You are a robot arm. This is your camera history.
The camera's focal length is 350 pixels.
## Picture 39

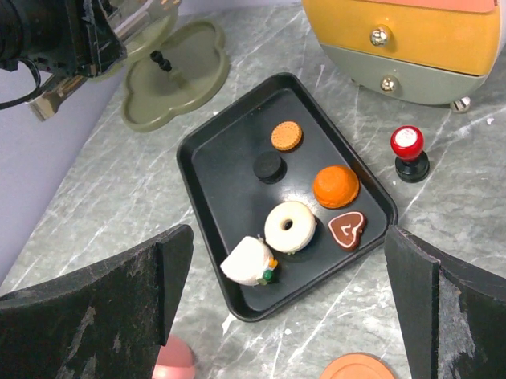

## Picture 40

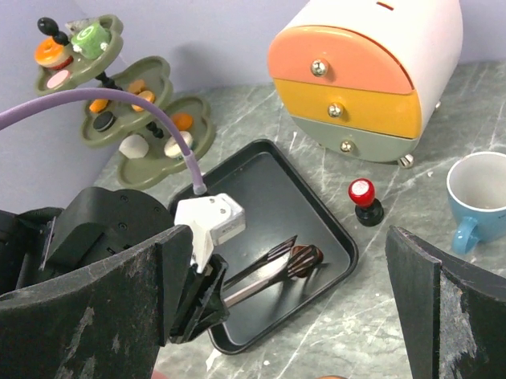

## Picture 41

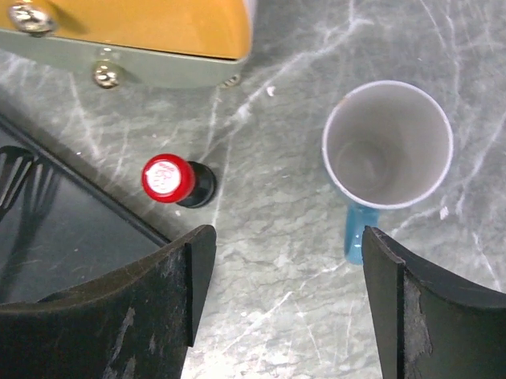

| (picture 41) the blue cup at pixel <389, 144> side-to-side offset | 82 millimeters right |
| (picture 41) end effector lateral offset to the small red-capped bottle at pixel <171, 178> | 85 millimeters left |
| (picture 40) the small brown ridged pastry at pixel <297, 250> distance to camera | 506 millimeters |
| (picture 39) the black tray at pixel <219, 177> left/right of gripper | left |
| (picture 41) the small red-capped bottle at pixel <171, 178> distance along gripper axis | 81 millimeters |
